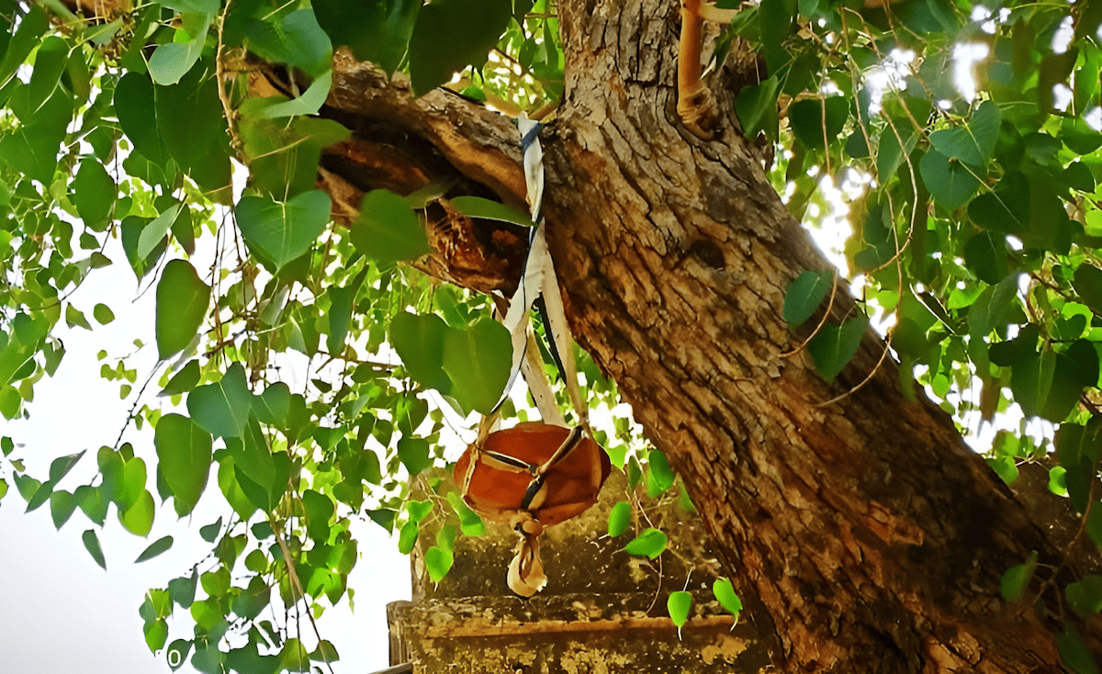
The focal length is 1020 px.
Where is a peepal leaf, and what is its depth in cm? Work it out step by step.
Pixel: (183, 459)
Opposite edges: (176, 414), (189, 511)
Size in pixels = √((189 - 176)² + (511 - 414)²) = 98 px
Physical size ≈ 10.7 cm
Distance from the camera = focal length × physical size / size in pixels = 1020 × 10.7 / 98 = 111.4 cm
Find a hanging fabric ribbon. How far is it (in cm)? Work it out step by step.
Pixel: (546, 447)
Opposite edges: (530, 596), (540, 127)
Size in pixels = √((540 - 530)² + (596 - 127)²) = 469 px
Physical size ≈ 79.3 cm
Distance from the camera = focal length × physical size / size in pixels = 1020 × 79.3 / 469 = 172.5 cm
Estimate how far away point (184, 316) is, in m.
1.02
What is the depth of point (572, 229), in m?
1.70
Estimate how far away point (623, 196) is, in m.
1.69
